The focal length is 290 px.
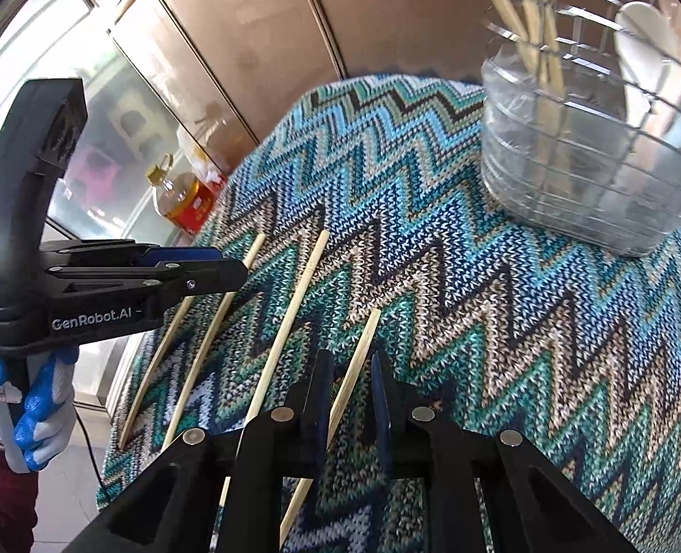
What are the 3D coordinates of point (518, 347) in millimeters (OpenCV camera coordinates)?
(88, 35, 120)

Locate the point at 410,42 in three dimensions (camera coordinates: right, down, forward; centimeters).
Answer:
(6.4, -22.7, 20.5)

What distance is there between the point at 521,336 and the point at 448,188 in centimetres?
10.0

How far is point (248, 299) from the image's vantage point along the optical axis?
181mm

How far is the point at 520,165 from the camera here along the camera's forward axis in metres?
0.114

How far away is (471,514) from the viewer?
0.125ft

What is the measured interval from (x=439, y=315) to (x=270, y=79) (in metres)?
0.394

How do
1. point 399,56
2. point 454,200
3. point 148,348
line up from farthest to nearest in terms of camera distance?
1. point 399,56
2. point 148,348
3. point 454,200

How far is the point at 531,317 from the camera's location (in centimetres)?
12.3

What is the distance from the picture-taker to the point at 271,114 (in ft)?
1.388

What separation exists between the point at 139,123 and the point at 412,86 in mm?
891

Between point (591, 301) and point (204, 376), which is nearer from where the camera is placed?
point (591, 301)

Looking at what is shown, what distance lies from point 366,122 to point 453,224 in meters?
0.124

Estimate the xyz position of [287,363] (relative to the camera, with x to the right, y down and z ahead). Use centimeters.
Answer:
(-3.0, 4.9, 15.5)

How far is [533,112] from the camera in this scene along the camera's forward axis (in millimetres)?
82

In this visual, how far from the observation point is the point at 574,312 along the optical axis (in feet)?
0.376

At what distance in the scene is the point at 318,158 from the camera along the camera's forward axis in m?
0.212

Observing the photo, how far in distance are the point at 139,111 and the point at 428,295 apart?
0.999 m

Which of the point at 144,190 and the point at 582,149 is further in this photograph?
the point at 144,190

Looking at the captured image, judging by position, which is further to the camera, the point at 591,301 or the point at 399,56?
the point at 399,56

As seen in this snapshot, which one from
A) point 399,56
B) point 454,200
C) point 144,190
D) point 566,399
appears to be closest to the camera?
point 566,399

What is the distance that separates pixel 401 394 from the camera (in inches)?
3.38

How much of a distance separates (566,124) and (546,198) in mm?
49
